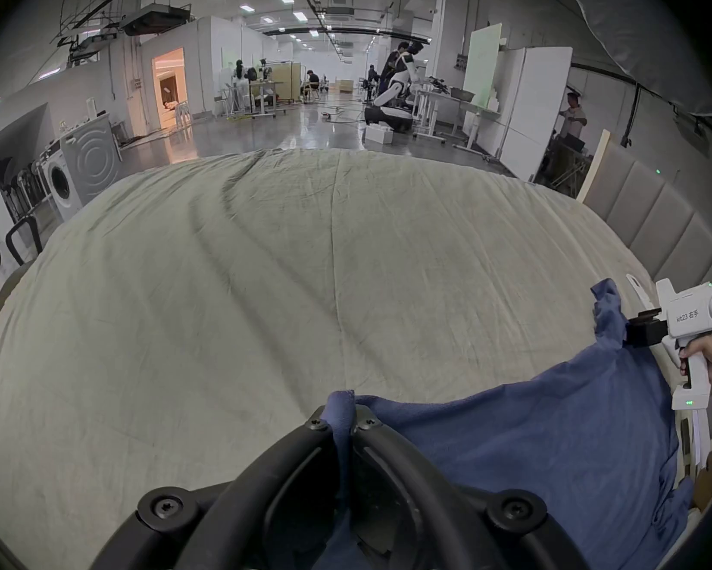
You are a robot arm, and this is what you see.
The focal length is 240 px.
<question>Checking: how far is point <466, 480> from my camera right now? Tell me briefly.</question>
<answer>The z-distance from the camera to point <466, 480> is 12.3 cm.</answer>
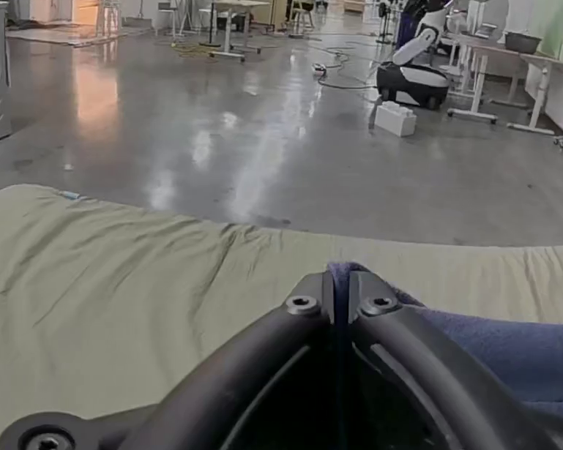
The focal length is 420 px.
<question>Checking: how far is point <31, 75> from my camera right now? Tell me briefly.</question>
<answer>The z-distance from the camera to point <31, 75> is 356.0 cm.</answer>
